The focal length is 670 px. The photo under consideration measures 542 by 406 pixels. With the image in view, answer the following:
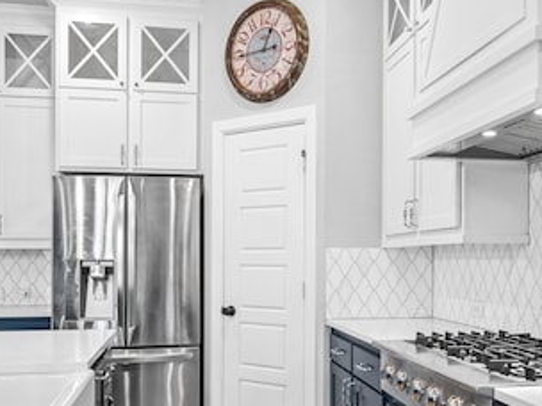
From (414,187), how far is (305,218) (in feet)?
2.45

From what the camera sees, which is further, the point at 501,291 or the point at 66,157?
the point at 66,157

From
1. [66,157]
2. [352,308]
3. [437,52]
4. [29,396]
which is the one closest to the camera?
[29,396]

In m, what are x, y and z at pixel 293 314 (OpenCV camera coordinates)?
(0.13, 0.64, 3.77)

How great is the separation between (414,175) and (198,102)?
1.77m

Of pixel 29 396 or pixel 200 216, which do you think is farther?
pixel 200 216

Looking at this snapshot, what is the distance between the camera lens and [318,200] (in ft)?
12.2

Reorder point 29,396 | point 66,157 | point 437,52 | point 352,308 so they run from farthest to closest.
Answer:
point 66,157 → point 352,308 → point 437,52 → point 29,396

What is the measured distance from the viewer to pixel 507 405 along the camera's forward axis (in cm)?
159

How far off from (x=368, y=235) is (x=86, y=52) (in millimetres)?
2194

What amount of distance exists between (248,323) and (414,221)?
1297 mm

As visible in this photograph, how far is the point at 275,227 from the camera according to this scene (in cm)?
391

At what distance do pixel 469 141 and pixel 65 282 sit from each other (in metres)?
2.67

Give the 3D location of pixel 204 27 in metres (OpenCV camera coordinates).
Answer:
(-0.42, -1.10, 4.43)

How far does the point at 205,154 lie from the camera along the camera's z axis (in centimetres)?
433

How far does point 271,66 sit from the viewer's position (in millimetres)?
4019

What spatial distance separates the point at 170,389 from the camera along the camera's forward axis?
4.10 meters

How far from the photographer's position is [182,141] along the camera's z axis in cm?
446

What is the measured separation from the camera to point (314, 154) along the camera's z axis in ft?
12.3

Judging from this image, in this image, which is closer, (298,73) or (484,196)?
(484,196)

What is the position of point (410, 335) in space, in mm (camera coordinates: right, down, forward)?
(620, 588, 2910)

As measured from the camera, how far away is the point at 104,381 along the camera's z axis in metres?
2.56

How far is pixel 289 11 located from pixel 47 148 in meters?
1.91
